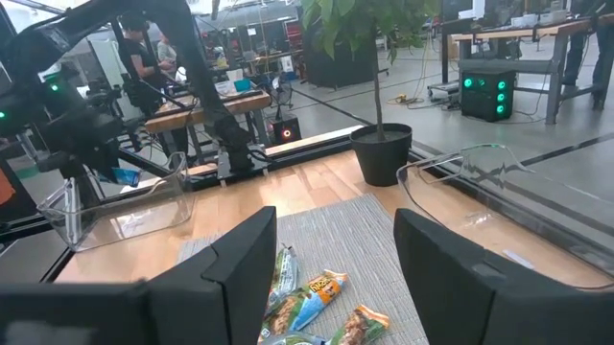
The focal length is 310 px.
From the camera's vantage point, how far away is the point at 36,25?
1.659 ft

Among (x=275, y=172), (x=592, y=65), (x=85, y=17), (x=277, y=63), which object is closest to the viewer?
(x=85, y=17)

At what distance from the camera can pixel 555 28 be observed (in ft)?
8.745

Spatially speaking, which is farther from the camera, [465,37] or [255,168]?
[465,37]

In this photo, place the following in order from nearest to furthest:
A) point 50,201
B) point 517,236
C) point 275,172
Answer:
point 517,236 < point 50,201 < point 275,172

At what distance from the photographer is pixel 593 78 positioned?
119.26 inches

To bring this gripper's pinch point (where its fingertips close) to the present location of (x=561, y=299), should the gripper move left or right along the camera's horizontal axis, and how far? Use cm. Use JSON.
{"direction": "right", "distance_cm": 2.7}

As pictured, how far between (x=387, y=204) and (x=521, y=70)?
335.4 cm

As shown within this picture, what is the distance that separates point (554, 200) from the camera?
43.8 cm

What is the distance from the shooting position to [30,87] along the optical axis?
508mm

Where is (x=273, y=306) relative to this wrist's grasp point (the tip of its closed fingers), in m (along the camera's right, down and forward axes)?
(-0.048, 0.137, 0.246)

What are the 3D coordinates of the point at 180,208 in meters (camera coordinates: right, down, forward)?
(-0.271, 0.081, 0.669)

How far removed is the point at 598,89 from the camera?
298.3 centimetres

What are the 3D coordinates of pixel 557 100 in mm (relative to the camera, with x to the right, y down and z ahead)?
(2322, -652, 2847)

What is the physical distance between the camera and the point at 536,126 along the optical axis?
2903 mm

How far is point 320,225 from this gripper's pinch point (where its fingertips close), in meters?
0.424

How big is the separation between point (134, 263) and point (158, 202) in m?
0.192

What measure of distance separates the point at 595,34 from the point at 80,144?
4052mm

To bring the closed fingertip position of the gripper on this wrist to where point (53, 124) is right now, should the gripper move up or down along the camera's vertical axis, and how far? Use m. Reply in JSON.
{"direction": "up", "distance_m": 0.099}

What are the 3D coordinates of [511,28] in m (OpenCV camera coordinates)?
(2.061, -1.431, 3.094)

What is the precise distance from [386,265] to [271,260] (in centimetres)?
35.0

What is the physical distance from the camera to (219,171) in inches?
30.78

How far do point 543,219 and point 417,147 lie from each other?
2708 millimetres

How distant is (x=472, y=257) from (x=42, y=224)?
92.2cm

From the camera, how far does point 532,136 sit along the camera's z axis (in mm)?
2744

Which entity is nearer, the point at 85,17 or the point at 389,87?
the point at 85,17

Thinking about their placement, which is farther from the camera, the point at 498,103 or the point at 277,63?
the point at 277,63
